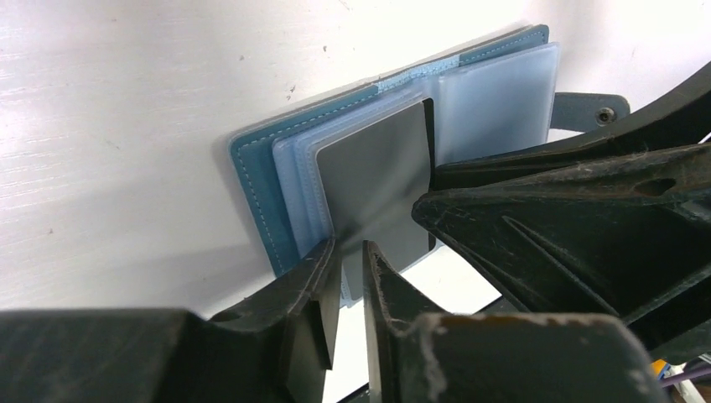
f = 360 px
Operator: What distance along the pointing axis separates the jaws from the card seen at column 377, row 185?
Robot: Looks like 2.0 cm.
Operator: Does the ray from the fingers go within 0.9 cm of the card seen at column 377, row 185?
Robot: no
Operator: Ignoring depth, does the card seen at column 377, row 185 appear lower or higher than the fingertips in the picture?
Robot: In the picture, the card seen at column 377, row 185 appears higher than the fingertips.
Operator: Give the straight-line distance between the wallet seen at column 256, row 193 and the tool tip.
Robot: roughly 4.4 cm
